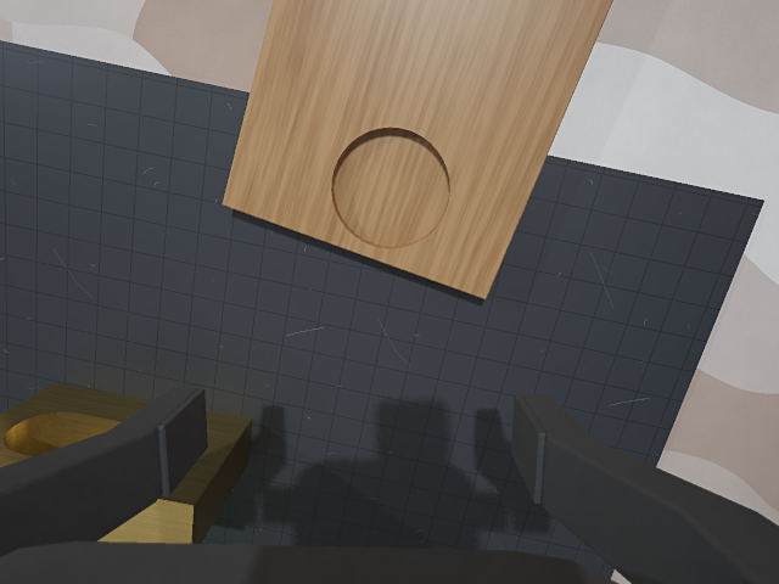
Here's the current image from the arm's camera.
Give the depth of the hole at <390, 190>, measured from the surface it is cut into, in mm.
6 mm.
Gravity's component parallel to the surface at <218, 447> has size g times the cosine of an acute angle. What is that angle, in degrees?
0°.
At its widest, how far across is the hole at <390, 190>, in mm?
48 mm.
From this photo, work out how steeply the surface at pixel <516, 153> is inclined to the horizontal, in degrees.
0°.
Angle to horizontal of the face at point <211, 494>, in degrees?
90°.
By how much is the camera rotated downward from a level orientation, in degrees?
74°.
